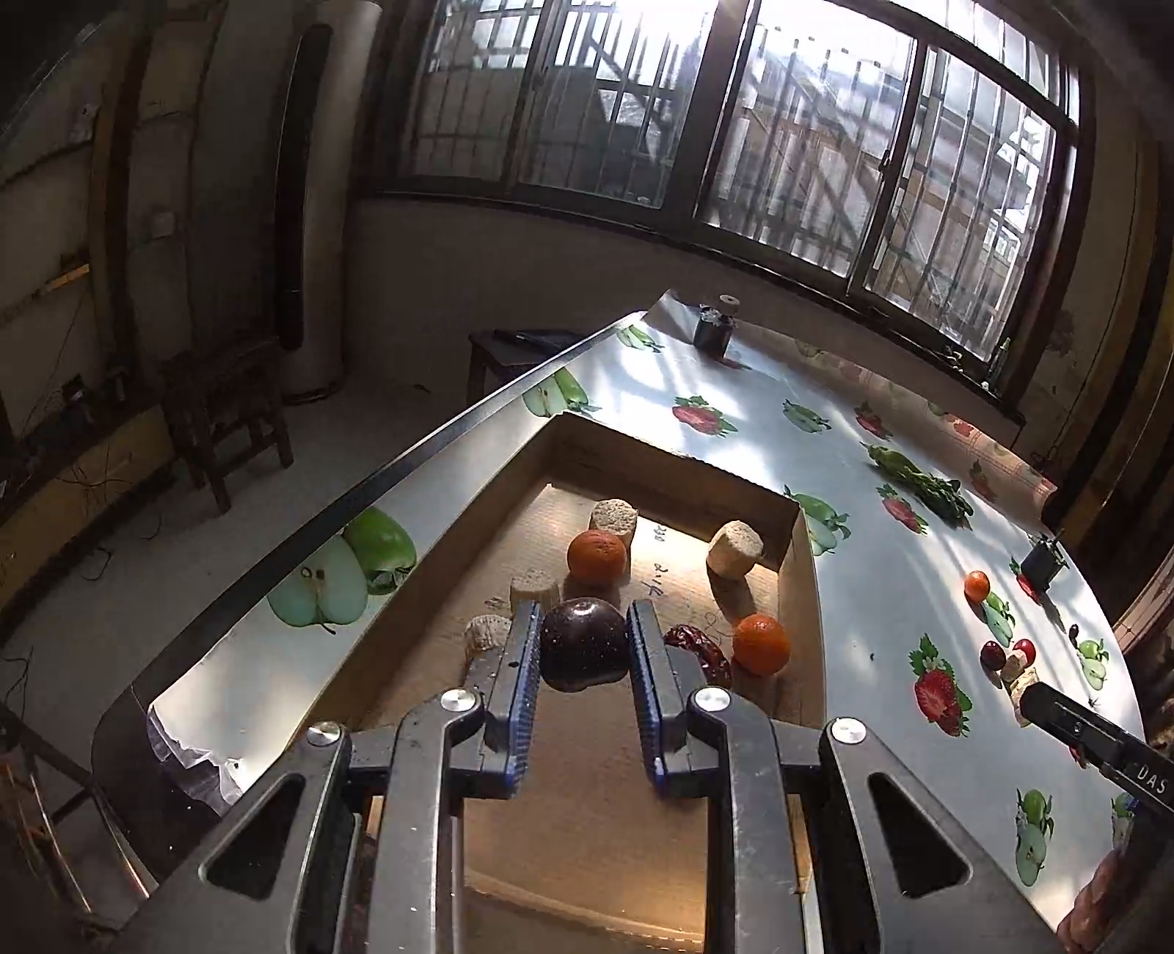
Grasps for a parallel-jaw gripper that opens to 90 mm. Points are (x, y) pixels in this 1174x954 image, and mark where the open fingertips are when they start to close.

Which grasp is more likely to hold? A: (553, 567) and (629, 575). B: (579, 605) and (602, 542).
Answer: A

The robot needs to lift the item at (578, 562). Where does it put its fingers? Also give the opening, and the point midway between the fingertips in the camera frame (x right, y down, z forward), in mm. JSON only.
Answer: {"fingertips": [[547, 560], [636, 580]], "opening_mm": 55, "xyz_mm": [4, 45, 265]}

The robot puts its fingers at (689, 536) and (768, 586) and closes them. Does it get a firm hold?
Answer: Yes

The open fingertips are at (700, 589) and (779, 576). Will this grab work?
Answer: No

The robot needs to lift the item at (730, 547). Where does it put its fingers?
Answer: [[693, 541], [762, 583]]

